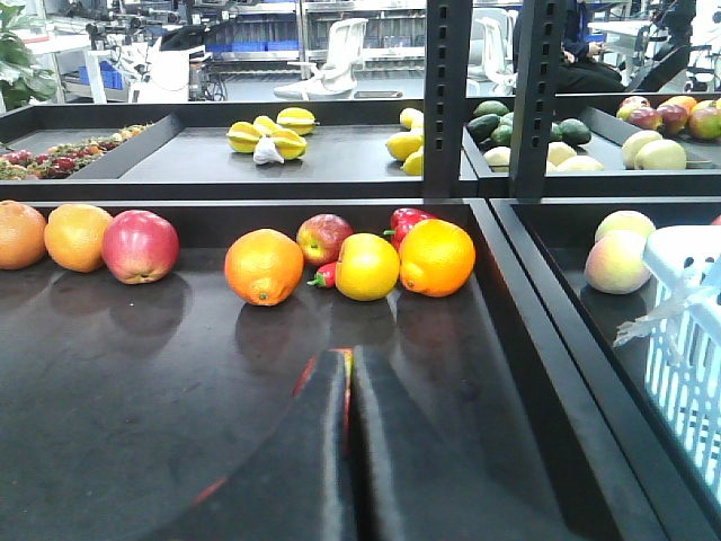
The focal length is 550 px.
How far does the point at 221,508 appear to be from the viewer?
0.211ft

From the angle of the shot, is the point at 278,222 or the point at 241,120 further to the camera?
the point at 241,120

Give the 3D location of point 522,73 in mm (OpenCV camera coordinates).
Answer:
(244, -241, 777)

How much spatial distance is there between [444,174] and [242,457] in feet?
1.680

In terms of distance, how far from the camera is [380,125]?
1582 millimetres

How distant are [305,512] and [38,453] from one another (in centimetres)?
50.0

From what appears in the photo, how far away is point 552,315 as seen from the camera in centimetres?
52.6

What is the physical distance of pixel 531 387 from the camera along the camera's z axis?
48.9 cm

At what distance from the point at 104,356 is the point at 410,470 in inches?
23.51

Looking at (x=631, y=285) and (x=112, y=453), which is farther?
(x=631, y=285)

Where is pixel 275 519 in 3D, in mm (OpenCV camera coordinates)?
(-8, 30, 63)

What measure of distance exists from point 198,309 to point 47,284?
0.767 feet

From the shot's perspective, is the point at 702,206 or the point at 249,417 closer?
the point at 249,417

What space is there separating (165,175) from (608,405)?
1.030 metres

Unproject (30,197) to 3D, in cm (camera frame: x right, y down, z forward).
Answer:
(-52.5, -8.3, 93.9)

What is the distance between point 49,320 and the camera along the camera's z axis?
2.203ft

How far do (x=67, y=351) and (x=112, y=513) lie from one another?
0.820 feet

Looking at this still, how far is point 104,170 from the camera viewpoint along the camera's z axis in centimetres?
116.9

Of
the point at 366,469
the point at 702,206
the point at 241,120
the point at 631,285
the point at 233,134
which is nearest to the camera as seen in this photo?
the point at 366,469

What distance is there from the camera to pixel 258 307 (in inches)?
27.19

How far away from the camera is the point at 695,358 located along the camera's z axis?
406 millimetres

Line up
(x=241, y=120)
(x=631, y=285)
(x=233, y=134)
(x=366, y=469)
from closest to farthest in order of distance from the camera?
(x=366, y=469)
(x=631, y=285)
(x=233, y=134)
(x=241, y=120)

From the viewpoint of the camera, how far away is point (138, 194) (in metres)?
0.937
